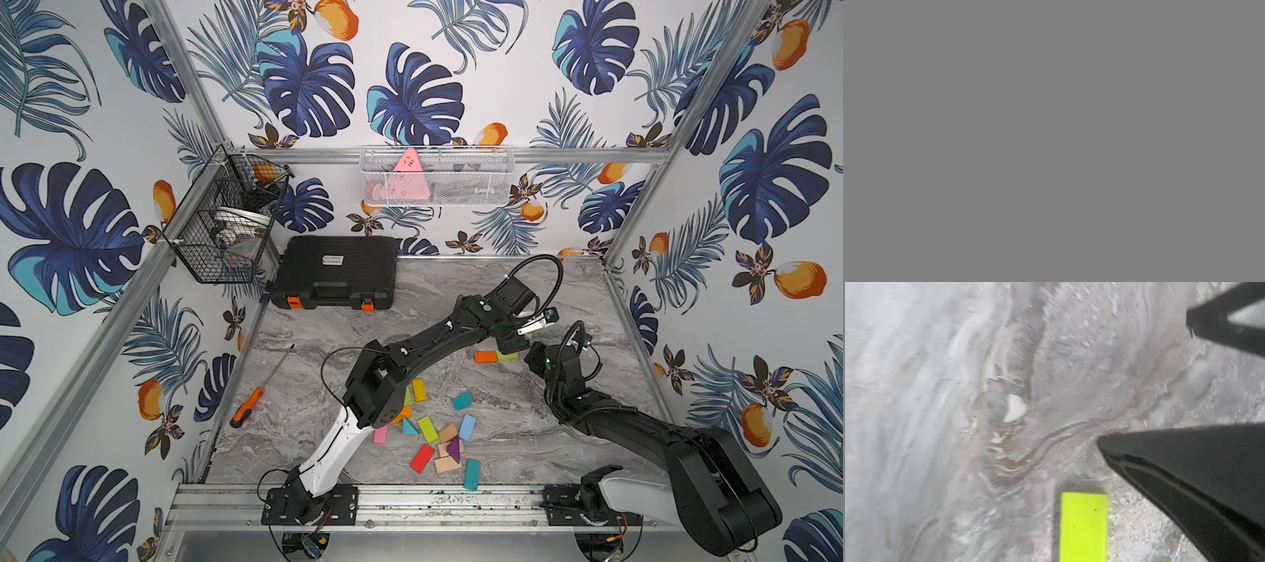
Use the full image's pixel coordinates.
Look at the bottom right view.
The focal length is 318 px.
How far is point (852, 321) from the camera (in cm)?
30.2
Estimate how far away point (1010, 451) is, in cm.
23.9
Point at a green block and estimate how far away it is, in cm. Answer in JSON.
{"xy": [1083, 546], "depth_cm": 20.0}
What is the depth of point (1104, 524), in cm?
20.0
